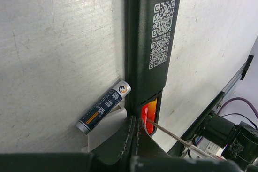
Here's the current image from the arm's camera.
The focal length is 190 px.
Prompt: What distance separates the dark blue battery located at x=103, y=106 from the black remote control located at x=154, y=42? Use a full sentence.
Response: Taking depth into account, the dark blue battery located at x=103, y=106 and the black remote control located at x=154, y=42 are 5.0 centimeters apart.

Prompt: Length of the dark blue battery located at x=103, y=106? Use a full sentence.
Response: End to end, the dark blue battery located at x=103, y=106 spans about 4.3 centimeters.

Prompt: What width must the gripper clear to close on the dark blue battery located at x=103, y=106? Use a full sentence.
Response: The estimated width of the dark blue battery located at x=103, y=106 is 1.0 centimeters.

